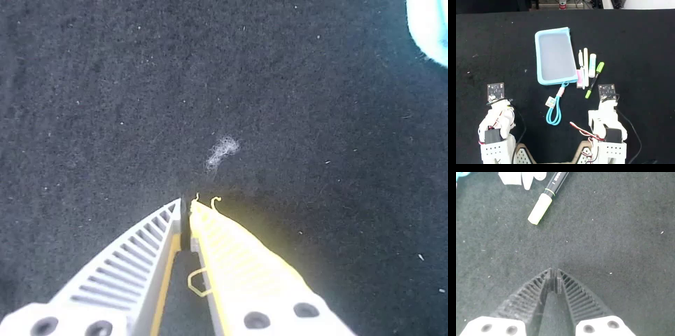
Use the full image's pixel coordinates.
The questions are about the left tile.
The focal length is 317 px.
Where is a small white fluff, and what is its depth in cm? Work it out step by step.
Pixel: (222, 152)
Opposite edges: (206, 167), (234, 139)
Size in the image = sqrt((234 - 206)^2 + (167 - 139)^2) = 40 px
Real size: about 1.9 cm
Depth = focal length * real size / size in the image = 317 * 1.9 / 40 = 15.1 cm
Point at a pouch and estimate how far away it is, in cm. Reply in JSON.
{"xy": [431, 28], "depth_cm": 15.6}
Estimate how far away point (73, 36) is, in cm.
16.2
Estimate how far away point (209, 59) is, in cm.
16.0
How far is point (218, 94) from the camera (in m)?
0.157
